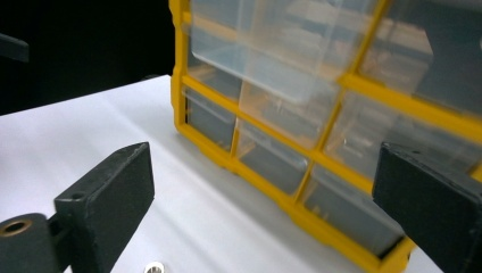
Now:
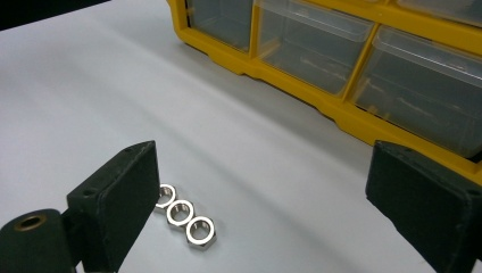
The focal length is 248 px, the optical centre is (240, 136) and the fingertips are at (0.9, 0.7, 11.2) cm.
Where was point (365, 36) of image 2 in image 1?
[305, 169]
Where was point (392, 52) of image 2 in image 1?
[322, 183]
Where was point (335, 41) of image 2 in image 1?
[289, 163]
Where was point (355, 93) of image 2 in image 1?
[303, 198]
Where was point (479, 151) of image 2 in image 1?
[383, 251]
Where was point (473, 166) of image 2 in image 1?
[378, 262]
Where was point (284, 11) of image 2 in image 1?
[255, 138]
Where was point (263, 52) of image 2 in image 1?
[240, 154]
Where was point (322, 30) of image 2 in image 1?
[279, 157]
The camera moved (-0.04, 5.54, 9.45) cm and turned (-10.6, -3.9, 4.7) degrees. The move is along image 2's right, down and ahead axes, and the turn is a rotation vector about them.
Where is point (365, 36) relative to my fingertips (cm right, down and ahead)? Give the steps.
Same point in image 1: (305, 169)
Lens distortion: small
Without the rotation = (305, 169) rotated by (10.6, 3.9, -4.7) degrees = (324, 117)
Shift in y = 117 - 36 = 81 px
Pixels from centre = 117 - 136 = -19 px
Depth = (focal length * move down - pixels from centre * move ahead) / shift = (248 * 5.54 - (-19) * 9.45) / 81 = (1373.92 - (-179.55)) / 81 = 1553.47 / 81 = 19.2 cm
Right of the camera = (x - centre x) * depth / focal length = (365 - 240) * 19.2 / 248 = 9.7 cm
Down from the camera = (y - centre y) * depth / focal length = (36 - 136) * 19.2 / 248 = -7.7 cm
From the fingertips = (right, down, depth) - fingertips = (9.7, -7.7, 19.2) - (0.9, 0.7, 11.2) = (8.8, -8.4, 8.0) cm
Is that point where the fingertips would close? no
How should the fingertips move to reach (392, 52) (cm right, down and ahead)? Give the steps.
Same point in image 1: (322, 183)
Lens distortion: small
Without the rotation = (322, 183) rotated by (10.6, 3.9, -4.7) degrees = (342, 130)
Shift in y = 130 - 52 = 78 px
Pixels from centre = 130 - 136 = -6 px
Depth = (focal length * move down - pixels from centre * move ahead) / shift = (248 * 5.54 - (-6) * 9.45) / 78 = (1373.92 - (-56.7)) / 78 = 1430.62 / 78 = 18.3 cm
Right of the camera: about 11.4 cm
Down from the camera: about -6.2 cm
From the fingertips = (right, down, depth) - fingertips = (11.4, -6.2, 18.3) - (0.9, 0.7, 11.2) = (10.5, -6.9, 7.1) cm
Is that point where the fingertips would close? no
